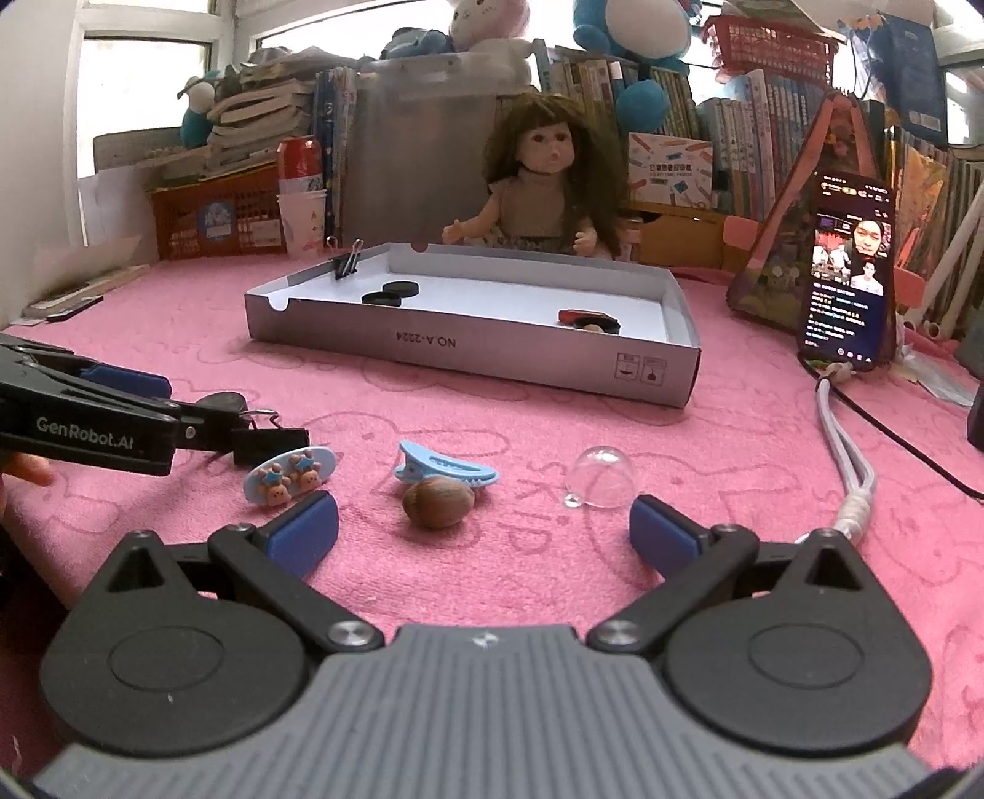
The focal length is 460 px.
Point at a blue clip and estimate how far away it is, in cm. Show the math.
Position in the image: (422, 464)
Edge pixels: (405, 461), (484, 486)
Size in the image = √((484 - 405)² + (486 - 461)²) = 83 px
Actual size ≈ 3.1 cm
Depth = focal length · actual size / size in the image = 460 · 3.1 / 83 = 17.2 cm
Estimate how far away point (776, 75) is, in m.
0.436
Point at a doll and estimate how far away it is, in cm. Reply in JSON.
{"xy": [558, 184], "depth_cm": 50.0}
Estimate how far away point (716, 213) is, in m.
0.528
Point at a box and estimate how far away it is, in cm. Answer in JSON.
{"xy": [462, 331], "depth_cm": 25.4}
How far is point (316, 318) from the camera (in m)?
0.280
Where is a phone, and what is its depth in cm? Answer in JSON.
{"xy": [849, 303], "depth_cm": 28.6}
